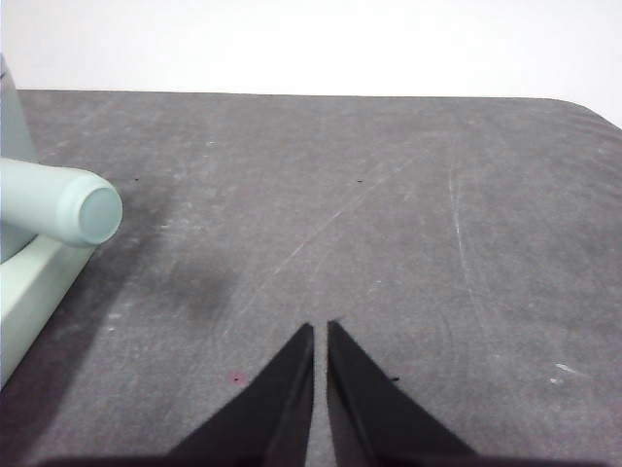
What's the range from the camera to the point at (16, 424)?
22.0 cm
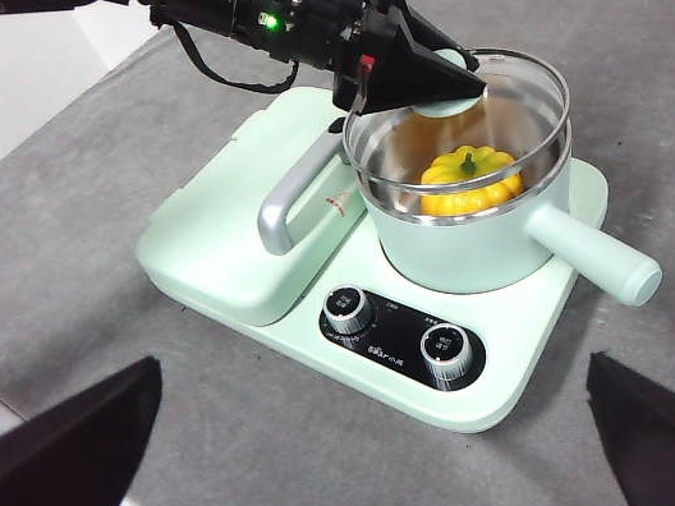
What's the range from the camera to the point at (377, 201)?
40.1 cm
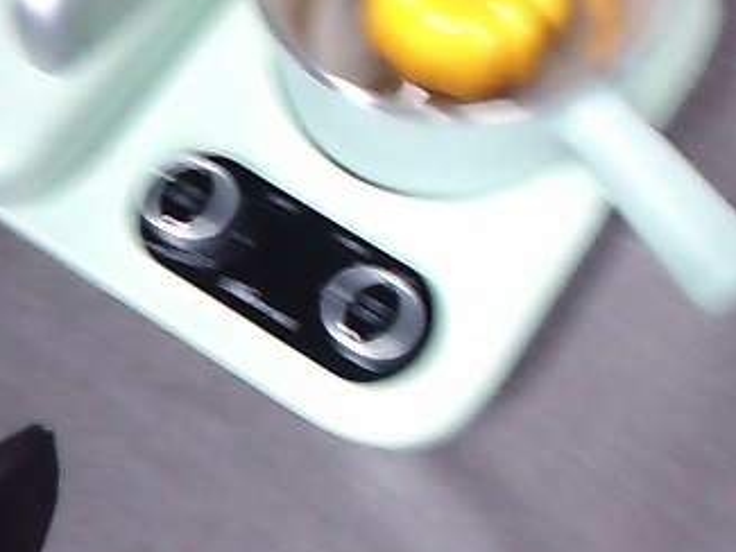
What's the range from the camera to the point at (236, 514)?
43.2 cm
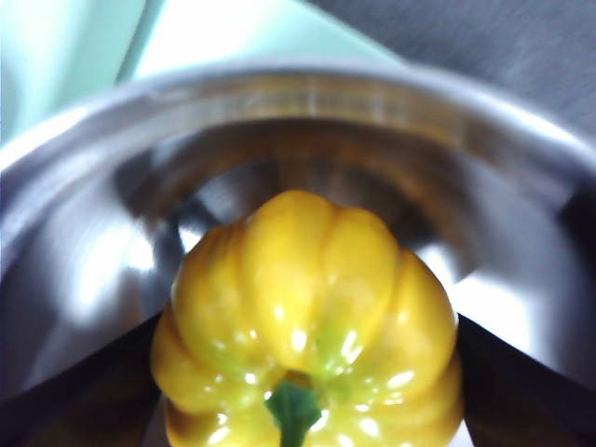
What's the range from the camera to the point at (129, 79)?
12.2 cm
